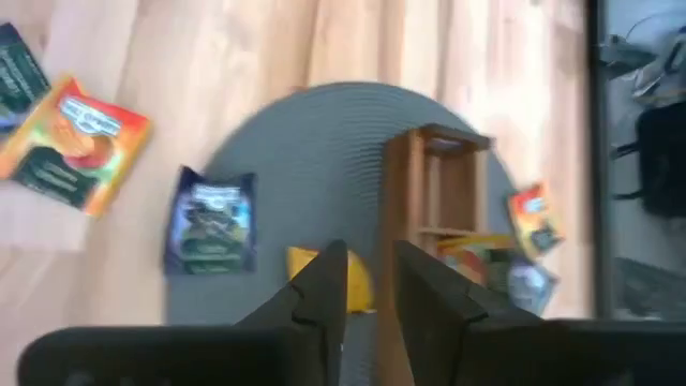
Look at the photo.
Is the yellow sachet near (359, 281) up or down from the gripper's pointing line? down
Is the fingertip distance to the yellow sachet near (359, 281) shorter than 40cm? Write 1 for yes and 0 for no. 1
